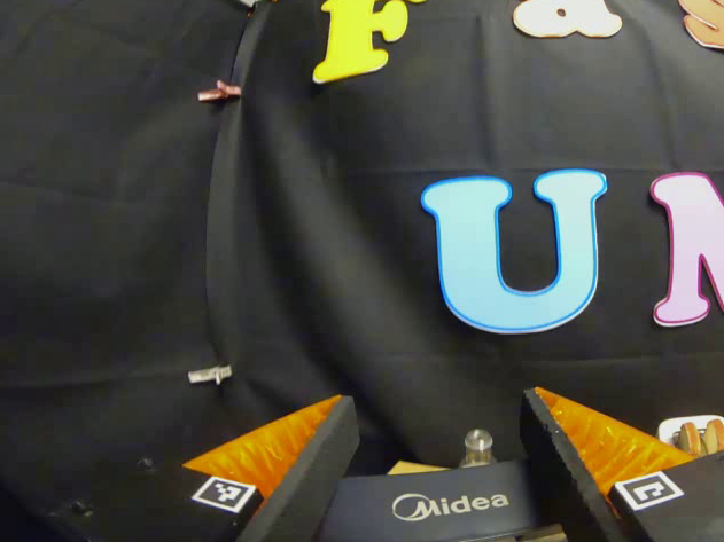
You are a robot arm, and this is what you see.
(1) is pixel (x=623, y=70) closer than 30cm to the camera
Write 1 for yes and 0 for no.
Solution: 0
(2) is pixel (x=395, y=45) closer than 100cm to the camera
Write 1 for yes and 0 for no.
Solution: 1
(3) is pixel (x=180, y=210) closer than 120cm to the camera
Write 1 for yes and 0 for no.
Solution: 1
(4) is pixel (x=506, y=81) closer than 40cm to the camera
Write 1 for yes and 0 for no.
Solution: 0
(5) is pixel (x=332, y=181) closer than 100cm to the camera
Write 1 for yes and 0 for no.
Solution: 1
(6) is pixel (x=240, y=363) closer than 200cm to the camera
Write 1 for yes and 0 for no.
Solution: 1
(7) At what distance from the camera does pixel (x=534, y=374) appear? Answer in a sentence.
Solution: As far as I can tell, pixel (x=534, y=374) is 56.5cm from the camera.
